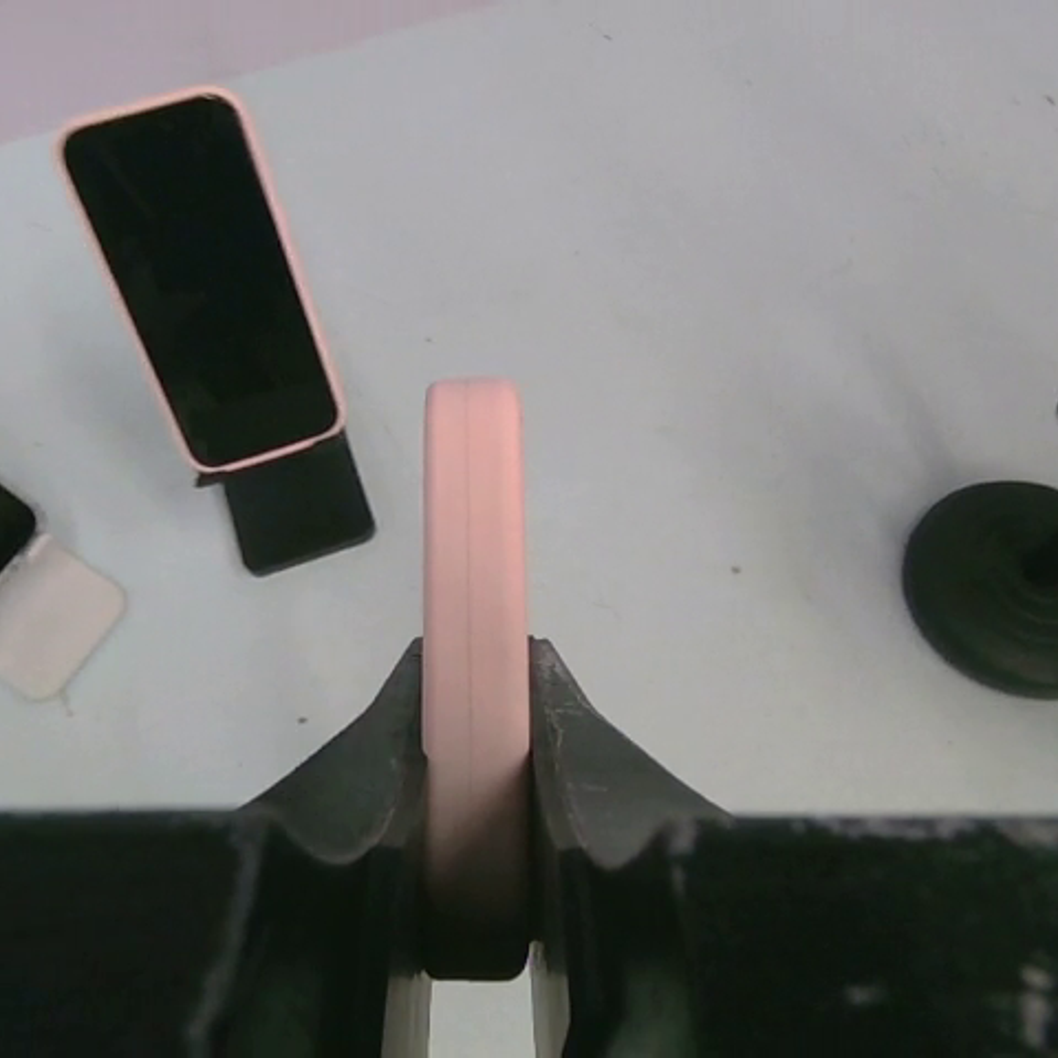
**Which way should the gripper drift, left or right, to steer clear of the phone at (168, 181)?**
right

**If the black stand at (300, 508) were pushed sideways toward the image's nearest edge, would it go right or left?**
left

